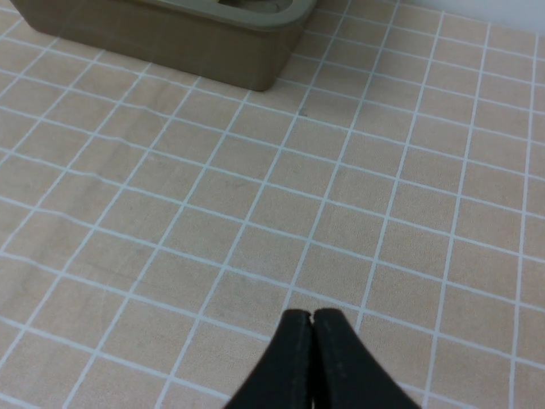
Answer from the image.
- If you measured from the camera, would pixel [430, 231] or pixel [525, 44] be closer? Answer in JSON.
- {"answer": "pixel [430, 231]"}
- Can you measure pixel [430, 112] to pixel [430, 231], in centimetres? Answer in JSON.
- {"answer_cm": 12.9}
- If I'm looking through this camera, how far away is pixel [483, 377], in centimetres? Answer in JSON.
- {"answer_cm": 30.4}
